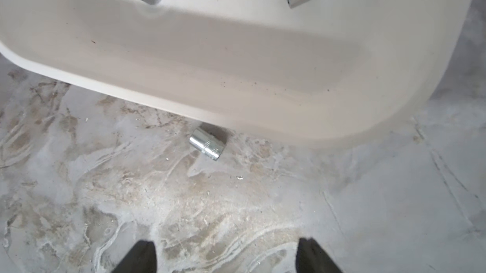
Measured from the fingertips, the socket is 10cm away.
